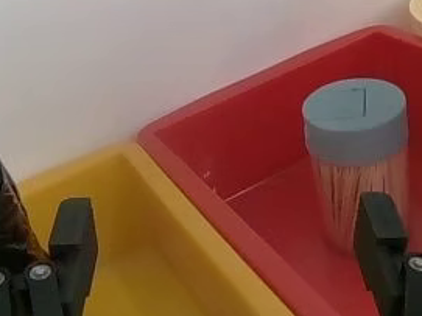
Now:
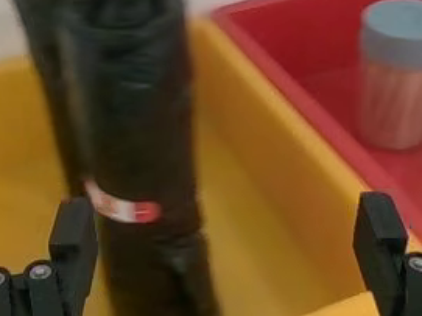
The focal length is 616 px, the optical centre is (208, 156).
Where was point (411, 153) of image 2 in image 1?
hidden
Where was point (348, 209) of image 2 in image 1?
out of view
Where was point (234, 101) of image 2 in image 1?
[170, 238]
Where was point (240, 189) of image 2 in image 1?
out of view
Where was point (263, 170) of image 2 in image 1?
out of view
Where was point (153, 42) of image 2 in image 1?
out of view
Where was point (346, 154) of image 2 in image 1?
[297, 300]
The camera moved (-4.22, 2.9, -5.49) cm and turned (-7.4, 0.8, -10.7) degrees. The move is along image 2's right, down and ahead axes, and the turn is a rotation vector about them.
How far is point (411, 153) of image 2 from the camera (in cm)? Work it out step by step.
In image 1: hidden, so can't triangulate
Depth ~ 39.0 cm
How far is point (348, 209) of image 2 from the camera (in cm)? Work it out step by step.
In image 1: out of view, so can't triangulate
Depth ~ 26.3 cm
